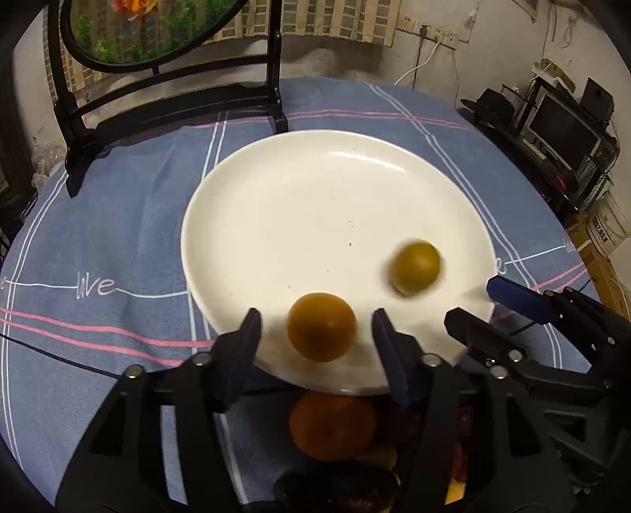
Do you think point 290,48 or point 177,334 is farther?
point 290,48

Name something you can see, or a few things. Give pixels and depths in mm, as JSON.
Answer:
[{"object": "orange", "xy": [322, 327], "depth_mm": 121}, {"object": "white plate", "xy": [316, 185], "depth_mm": 228}]

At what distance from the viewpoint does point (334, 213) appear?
0.211 metres

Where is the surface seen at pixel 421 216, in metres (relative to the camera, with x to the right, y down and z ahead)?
(0.104, -0.033, 0.219)

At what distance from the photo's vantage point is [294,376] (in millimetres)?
105

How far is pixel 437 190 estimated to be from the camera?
0.734 ft

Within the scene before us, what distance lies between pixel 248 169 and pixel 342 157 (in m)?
0.101

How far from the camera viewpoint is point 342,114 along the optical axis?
1.075 ft

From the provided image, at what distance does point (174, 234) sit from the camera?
7.25 inches

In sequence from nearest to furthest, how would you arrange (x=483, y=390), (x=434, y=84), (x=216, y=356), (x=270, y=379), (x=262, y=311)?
(x=483, y=390), (x=216, y=356), (x=270, y=379), (x=262, y=311), (x=434, y=84)

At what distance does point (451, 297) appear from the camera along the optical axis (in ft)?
0.548

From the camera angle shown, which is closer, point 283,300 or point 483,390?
point 483,390

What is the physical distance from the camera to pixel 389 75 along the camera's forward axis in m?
0.818

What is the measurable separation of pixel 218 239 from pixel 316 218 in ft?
0.271

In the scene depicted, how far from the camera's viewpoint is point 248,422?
11.5cm

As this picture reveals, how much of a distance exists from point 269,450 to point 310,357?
0.222 feet

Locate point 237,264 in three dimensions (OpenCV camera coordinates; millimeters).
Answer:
(-56, 10, 170)

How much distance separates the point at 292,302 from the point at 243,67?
0.961 meters
